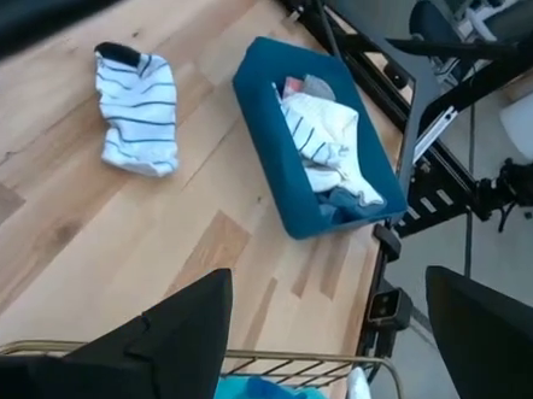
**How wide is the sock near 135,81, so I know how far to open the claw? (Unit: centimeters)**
7.1

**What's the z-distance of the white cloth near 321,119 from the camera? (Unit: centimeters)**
50.8

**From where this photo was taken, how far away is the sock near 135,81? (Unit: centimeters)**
39.9

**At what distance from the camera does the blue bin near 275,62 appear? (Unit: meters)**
0.517

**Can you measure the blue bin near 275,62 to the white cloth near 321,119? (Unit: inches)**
3.9

